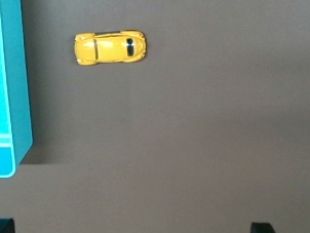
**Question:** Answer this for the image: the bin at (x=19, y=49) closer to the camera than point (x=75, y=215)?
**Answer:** Yes

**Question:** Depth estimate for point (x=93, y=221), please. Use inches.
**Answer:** ~26.7 in

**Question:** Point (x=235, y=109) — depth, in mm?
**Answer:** ~621 mm

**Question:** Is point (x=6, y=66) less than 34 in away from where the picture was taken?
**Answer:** Yes

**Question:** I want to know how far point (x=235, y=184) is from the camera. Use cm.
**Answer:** ~65.2 cm

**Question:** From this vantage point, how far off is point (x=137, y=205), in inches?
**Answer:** ~26.3 in

